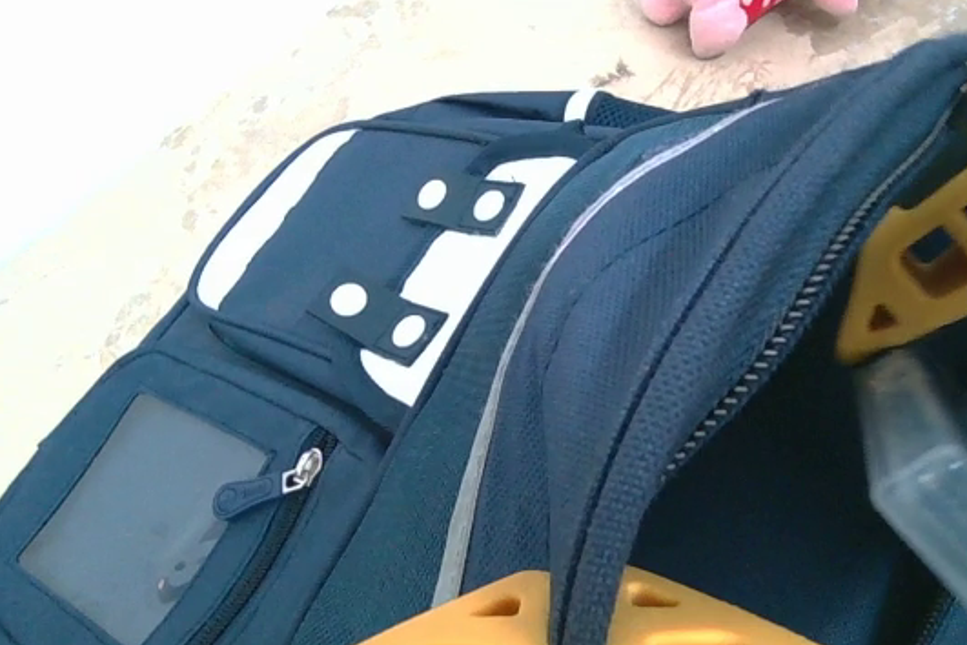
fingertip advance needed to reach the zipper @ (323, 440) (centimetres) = 15.5
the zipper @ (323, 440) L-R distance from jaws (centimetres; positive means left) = 9.5
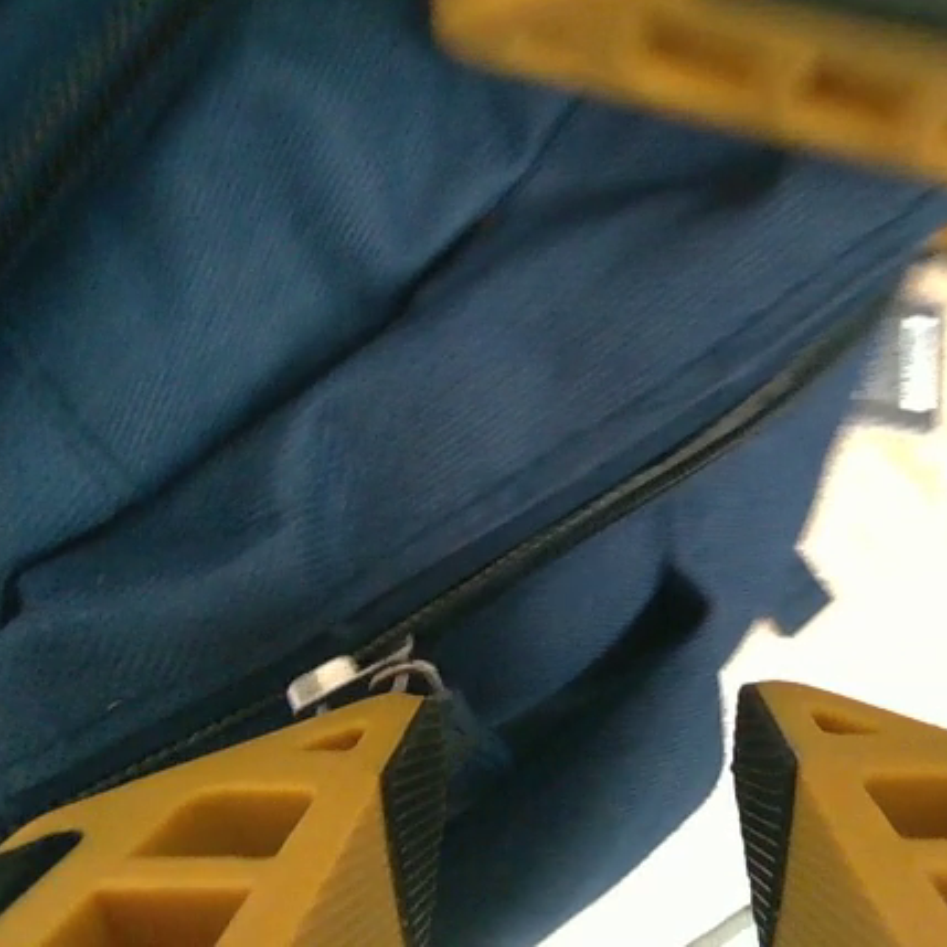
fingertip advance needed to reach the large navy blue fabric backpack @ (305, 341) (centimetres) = 1.1
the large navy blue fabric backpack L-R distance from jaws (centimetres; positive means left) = 2.9
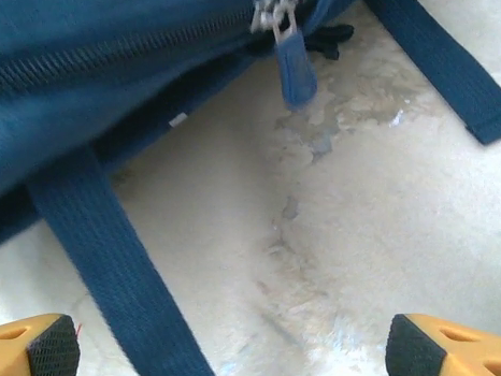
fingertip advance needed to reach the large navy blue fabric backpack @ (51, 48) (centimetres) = 4.6
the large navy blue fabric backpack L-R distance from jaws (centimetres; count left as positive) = 4.9
